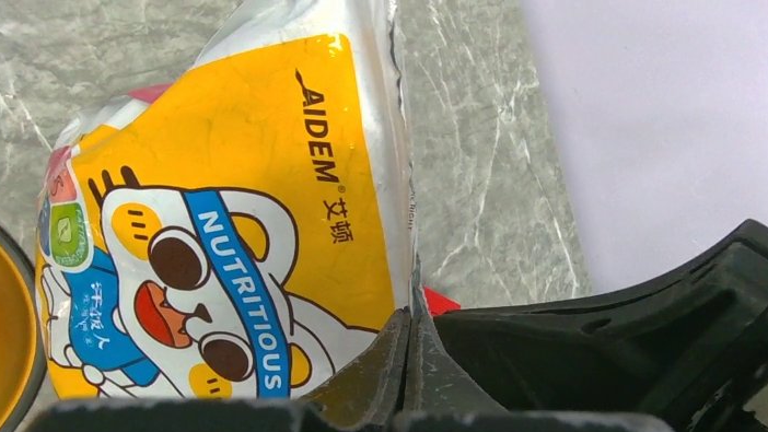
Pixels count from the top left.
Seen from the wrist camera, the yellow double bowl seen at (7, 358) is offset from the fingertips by 0.258 metres left.
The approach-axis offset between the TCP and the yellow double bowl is 0.055 metres.
